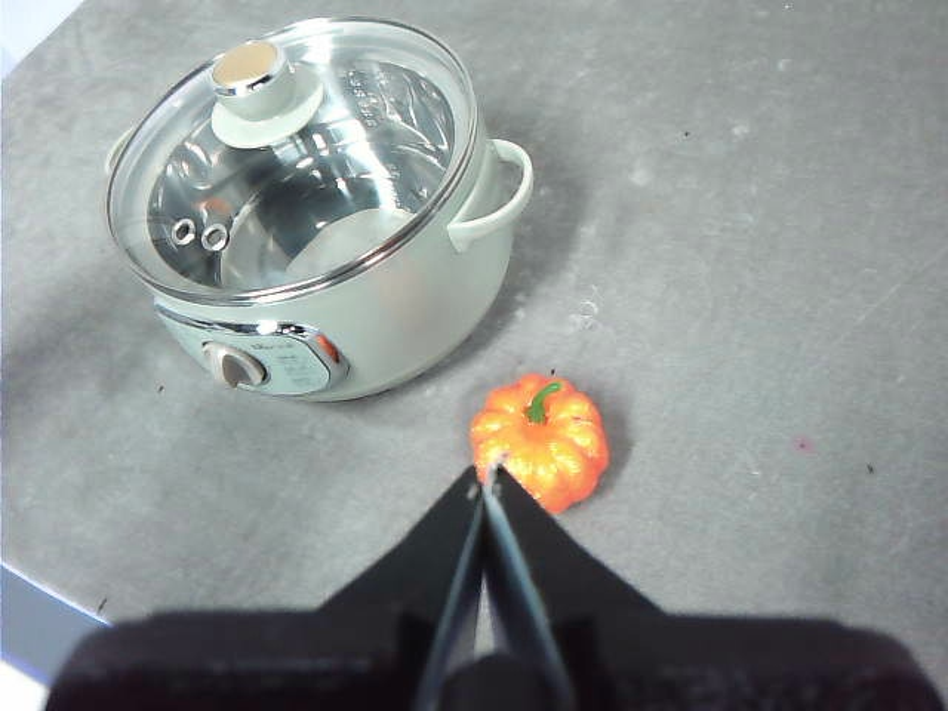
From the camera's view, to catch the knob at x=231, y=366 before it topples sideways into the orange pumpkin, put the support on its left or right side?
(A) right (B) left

A

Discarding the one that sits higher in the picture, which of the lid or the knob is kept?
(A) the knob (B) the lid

A

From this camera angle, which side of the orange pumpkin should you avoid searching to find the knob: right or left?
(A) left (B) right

B

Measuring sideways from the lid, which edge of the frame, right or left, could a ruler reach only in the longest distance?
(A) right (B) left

A

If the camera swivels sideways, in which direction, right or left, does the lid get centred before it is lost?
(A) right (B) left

B

